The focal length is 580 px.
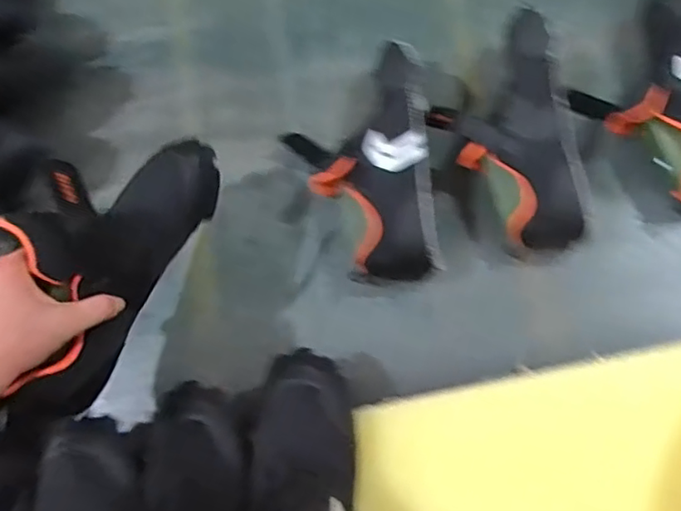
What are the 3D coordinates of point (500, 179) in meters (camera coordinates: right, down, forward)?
(0.171, -0.081, 0.608)

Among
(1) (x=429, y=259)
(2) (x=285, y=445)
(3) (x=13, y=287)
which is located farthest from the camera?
(1) (x=429, y=259)

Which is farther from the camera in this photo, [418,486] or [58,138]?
[58,138]

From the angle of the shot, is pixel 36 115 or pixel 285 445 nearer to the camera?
pixel 285 445

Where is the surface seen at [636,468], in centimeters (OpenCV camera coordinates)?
(27.9, 20.0, 54.2)

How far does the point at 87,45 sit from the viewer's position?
0.739 meters

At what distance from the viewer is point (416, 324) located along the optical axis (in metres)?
0.632

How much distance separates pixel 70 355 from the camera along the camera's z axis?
505mm

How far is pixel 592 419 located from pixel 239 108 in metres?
0.525

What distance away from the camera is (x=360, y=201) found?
62.0cm

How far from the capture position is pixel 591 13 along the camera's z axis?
70.0 centimetres

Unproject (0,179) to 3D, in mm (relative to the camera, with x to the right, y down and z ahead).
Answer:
(-382, -88, 695)

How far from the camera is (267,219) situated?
2.241 ft

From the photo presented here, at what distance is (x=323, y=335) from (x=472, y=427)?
0.181m

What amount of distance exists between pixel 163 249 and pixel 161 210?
0.037m

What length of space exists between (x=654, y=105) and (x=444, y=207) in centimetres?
25.2

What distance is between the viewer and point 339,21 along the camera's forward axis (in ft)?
2.409

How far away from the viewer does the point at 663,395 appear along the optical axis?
0.548 meters

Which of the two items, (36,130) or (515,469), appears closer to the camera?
(515,469)

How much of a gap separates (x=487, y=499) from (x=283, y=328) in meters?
0.267

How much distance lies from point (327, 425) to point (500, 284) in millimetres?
252

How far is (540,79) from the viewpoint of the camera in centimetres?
59.9

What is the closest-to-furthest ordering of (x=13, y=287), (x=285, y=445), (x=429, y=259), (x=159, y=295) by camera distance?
(x=13, y=287) < (x=285, y=445) < (x=429, y=259) < (x=159, y=295)
